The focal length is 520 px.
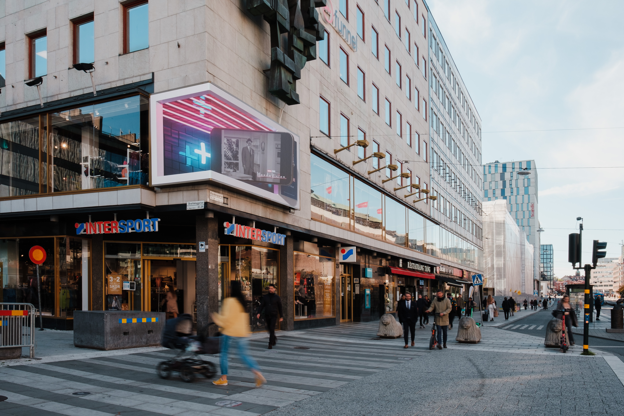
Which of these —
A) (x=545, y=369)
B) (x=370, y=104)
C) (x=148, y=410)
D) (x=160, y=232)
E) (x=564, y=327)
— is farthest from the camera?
(x=370, y=104)

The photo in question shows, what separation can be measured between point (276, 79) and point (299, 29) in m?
2.55

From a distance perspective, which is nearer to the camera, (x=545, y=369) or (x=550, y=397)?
(x=550, y=397)

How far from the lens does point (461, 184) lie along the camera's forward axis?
5975cm

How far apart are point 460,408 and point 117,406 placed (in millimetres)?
4816

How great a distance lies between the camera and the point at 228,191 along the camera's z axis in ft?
53.9

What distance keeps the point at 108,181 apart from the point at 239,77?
5.33 m

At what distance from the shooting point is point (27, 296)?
18.1 meters

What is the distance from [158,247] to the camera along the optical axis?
1866cm

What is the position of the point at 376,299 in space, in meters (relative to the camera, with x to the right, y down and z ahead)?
(3.82, 5.43, 31.05)

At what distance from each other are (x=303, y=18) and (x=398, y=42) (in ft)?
58.1

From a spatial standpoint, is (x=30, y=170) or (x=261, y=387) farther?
(x=30, y=170)

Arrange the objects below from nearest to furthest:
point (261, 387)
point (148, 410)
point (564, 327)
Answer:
1. point (148, 410)
2. point (261, 387)
3. point (564, 327)

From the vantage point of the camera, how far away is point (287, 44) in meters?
20.2

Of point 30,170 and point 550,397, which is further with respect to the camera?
point 30,170

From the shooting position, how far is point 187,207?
50.0 feet

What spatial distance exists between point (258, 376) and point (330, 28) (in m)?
19.8

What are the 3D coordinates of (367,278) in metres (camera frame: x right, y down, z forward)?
(3.17, 4.01, 29.75)

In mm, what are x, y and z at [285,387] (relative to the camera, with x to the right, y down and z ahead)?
(-459, 3071, 8953)

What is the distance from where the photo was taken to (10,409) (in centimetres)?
695

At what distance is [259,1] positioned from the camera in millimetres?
17469

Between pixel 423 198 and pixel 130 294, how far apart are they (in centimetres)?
2627

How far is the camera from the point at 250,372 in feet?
33.8
